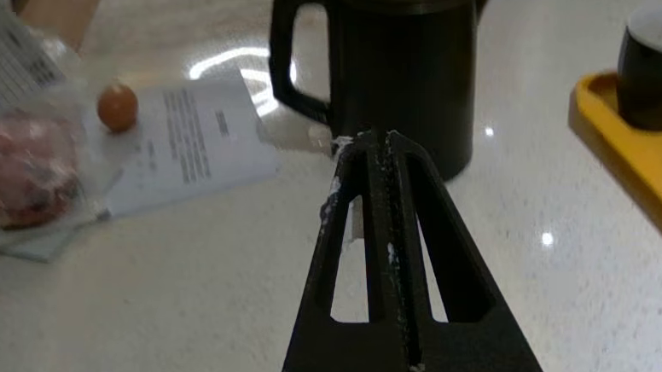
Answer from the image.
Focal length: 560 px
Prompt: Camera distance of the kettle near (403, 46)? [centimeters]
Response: 41.6 cm, roughly.

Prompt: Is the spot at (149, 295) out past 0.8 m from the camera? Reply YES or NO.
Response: NO

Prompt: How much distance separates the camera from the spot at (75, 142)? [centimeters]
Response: Depth: 58.5 cm.

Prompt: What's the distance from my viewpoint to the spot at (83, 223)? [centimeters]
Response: 50.5 cm, roughly.

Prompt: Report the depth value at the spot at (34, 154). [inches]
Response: The depth is 20.4 in.

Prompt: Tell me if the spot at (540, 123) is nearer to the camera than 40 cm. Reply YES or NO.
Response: NO

